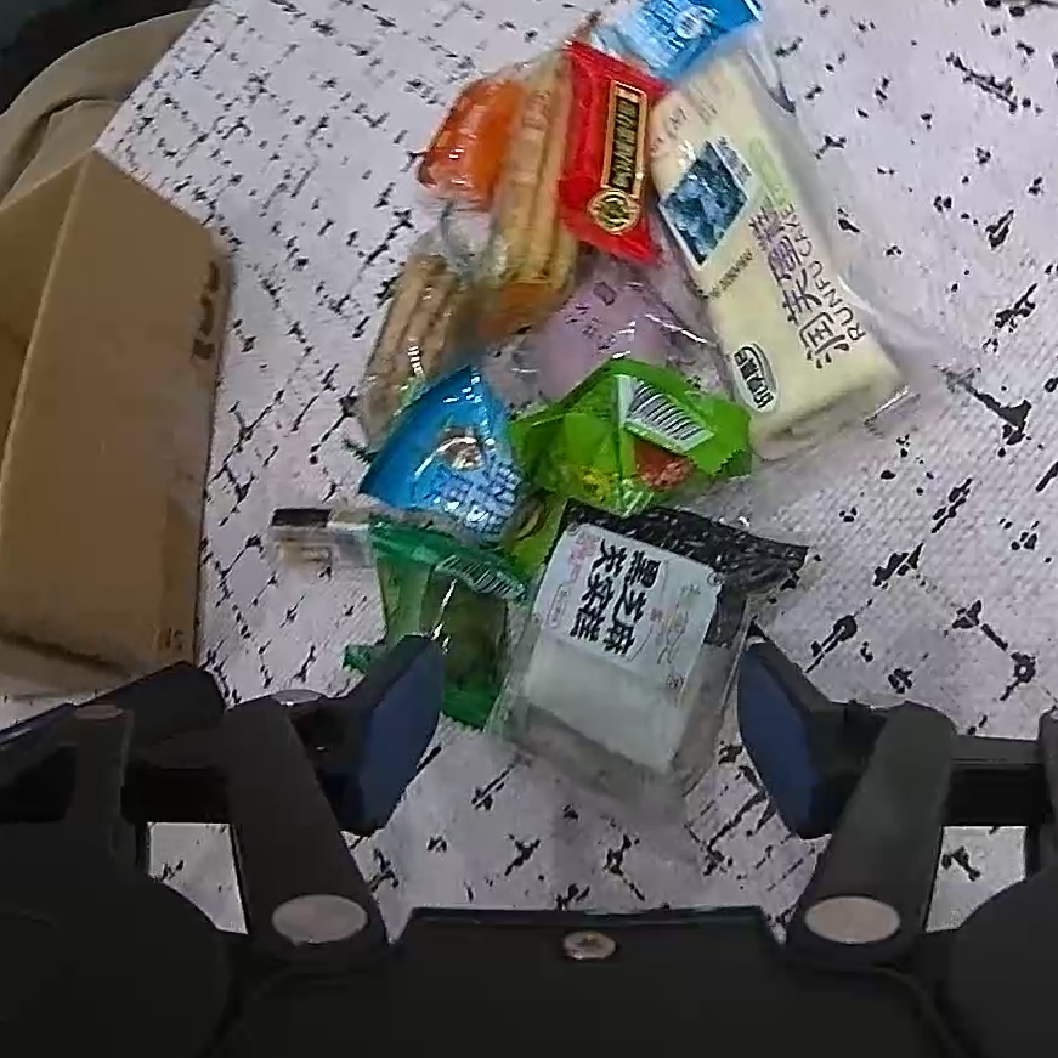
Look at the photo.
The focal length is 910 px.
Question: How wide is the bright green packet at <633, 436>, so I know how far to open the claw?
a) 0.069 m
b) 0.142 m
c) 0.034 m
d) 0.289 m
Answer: c

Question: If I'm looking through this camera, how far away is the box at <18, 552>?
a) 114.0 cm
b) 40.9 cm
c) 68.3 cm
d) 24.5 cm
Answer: d

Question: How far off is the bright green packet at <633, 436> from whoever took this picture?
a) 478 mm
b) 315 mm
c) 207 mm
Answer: c

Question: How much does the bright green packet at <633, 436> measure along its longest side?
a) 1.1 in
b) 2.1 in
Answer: b

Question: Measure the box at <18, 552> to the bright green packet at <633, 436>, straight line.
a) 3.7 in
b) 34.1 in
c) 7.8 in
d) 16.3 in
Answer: c

